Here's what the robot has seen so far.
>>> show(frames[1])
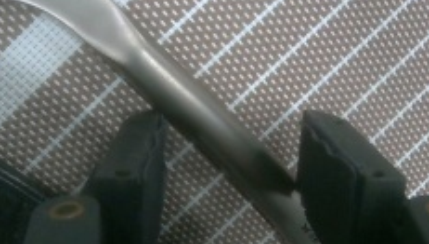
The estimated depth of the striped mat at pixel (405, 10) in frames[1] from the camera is 0.115 m.
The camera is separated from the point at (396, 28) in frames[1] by 0.116 m.
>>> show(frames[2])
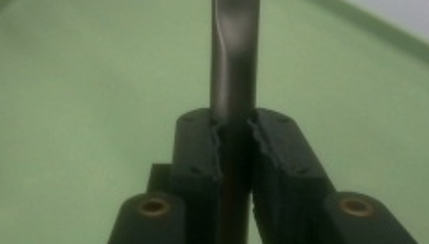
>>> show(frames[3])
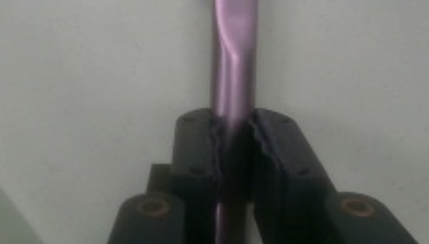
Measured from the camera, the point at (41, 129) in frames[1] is 0.097 m away.
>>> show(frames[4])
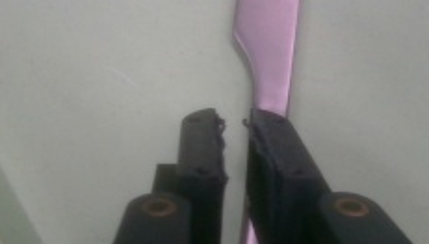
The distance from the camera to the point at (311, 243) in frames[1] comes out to 0.109 m.
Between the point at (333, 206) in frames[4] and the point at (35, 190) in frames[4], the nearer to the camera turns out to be the point at (333, 206) in frames[4].
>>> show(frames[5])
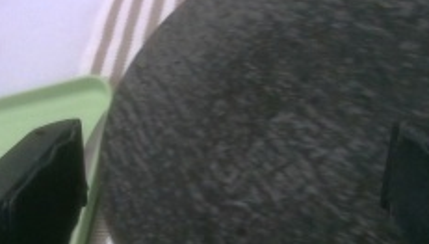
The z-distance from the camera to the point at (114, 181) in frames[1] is 0.065 m.
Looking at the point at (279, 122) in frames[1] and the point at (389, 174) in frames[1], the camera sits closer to the point at (389, 174) in frames[1].
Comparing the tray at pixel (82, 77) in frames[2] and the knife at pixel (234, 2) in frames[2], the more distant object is the tray.
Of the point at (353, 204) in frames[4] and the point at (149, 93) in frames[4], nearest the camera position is the point at (353, 204) in frames[4].
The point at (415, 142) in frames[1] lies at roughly 0.128 m from the camera.
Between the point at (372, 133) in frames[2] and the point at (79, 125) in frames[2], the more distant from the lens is the point at (79, 125) in frames[2].
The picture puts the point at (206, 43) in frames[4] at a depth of 0.141 m.
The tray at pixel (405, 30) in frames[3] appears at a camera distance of 0.110 m.
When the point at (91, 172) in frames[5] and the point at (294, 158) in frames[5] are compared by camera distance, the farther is the point at (91, 172) in frames[5].
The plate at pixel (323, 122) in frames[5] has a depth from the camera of 0.187 m.
